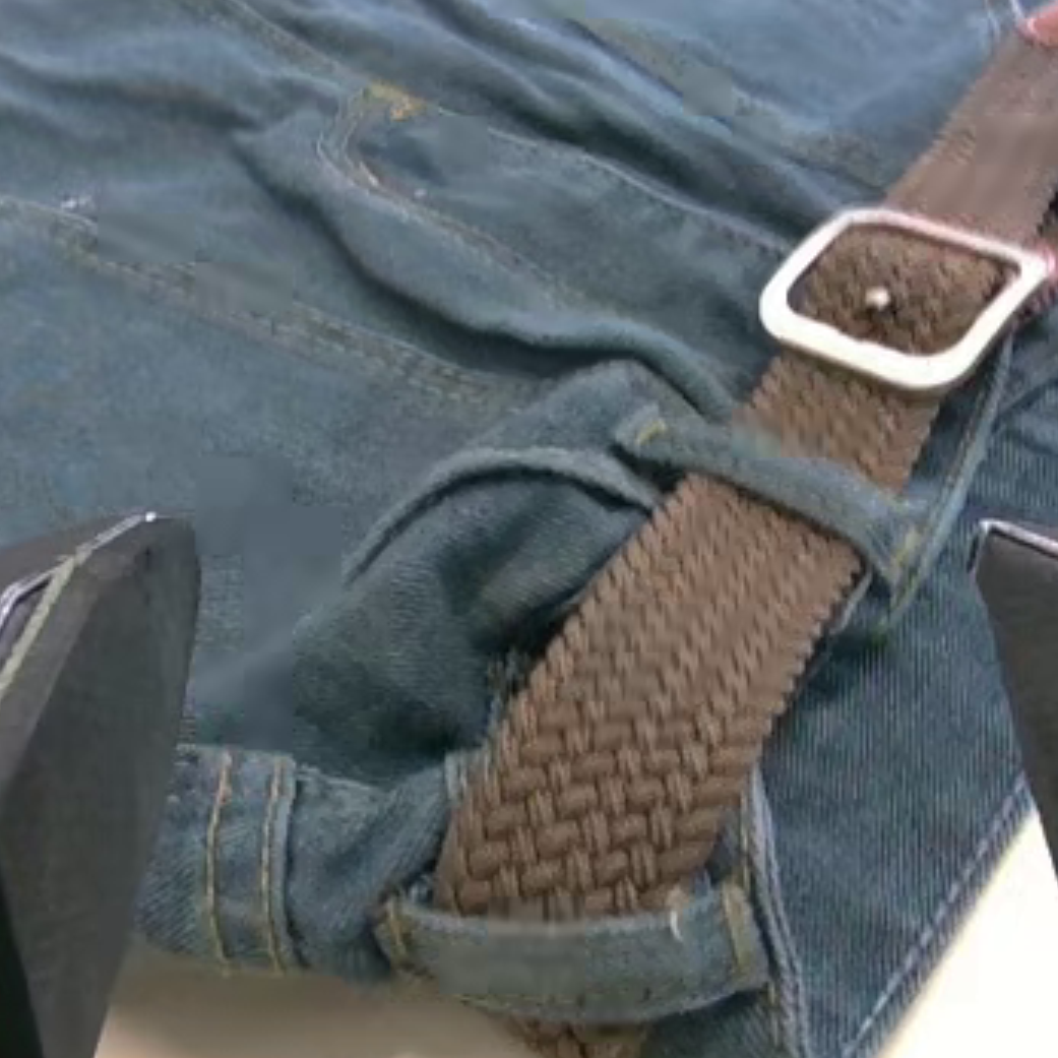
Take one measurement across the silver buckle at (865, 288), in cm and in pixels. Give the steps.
Physical span ≈ 4.2 cm
Edges: (781, 264), (1003, 329)
Span in pixels = √((1003 - 781)² + (329 - 264)²) = 231 px
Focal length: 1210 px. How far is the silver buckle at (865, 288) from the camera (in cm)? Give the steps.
Distance from the camera = focal length · physical span / span in pixels = 1210 · 4.2 / 231 = 22.0 cm
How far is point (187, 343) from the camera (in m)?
0.245
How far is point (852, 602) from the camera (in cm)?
18.1
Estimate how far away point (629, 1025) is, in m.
0.150
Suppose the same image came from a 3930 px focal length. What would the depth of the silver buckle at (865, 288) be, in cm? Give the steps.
Distance from the camera = focal length · physical span / span in pixels = 3930 · 4.2 / 231 = 71.5 cm
